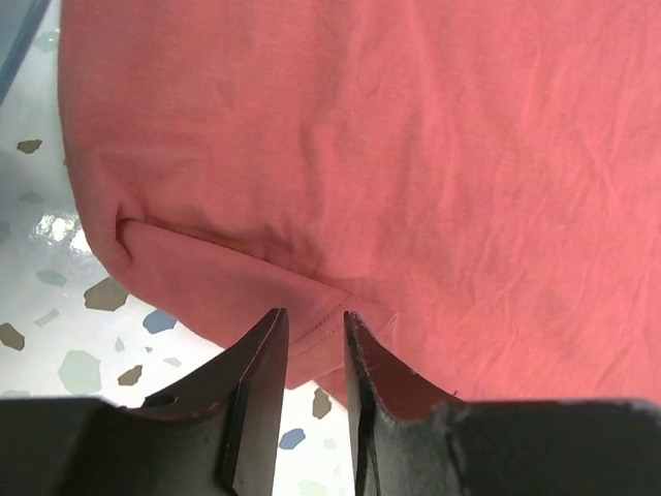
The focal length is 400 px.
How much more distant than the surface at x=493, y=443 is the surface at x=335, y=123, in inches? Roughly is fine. roughly 6 inches
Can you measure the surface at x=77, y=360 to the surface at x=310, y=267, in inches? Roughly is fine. roughly 5 inches
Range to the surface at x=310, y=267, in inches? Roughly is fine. roughly 8 inches
